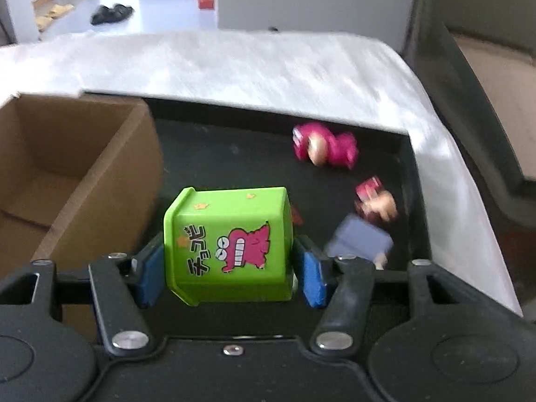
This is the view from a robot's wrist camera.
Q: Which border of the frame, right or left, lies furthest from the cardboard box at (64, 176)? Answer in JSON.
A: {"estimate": "right"}
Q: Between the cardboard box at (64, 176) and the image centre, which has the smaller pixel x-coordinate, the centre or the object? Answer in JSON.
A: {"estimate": "the object"}
